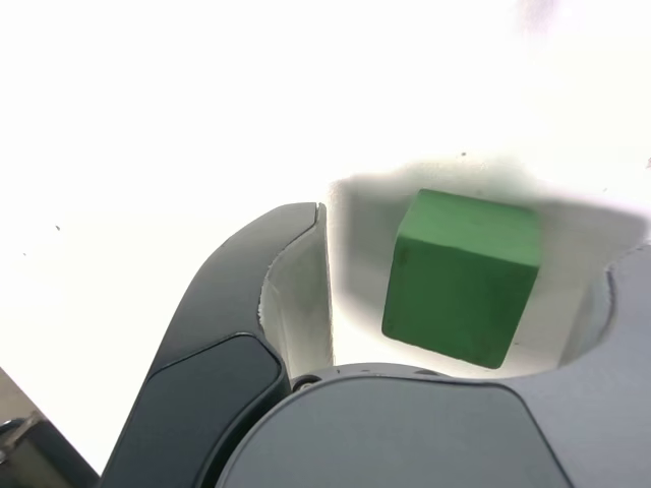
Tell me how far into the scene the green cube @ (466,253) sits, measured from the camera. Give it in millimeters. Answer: Close to 112 mm.
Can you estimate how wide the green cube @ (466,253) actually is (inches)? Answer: 1.5 in, roughly.
